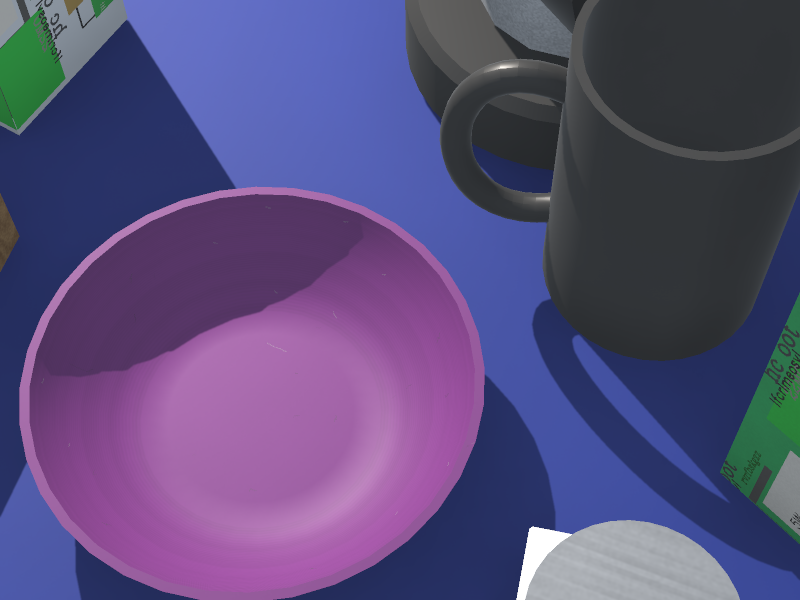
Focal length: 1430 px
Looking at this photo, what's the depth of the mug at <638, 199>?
approximately 0.400 meters
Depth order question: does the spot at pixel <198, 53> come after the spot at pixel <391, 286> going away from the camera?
yes
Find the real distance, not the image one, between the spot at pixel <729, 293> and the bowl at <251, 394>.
approximately 0.155 meters
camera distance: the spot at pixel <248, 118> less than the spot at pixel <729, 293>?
no
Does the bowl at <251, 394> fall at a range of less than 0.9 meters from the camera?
yes
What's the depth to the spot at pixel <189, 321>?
approximately 0.476 meters
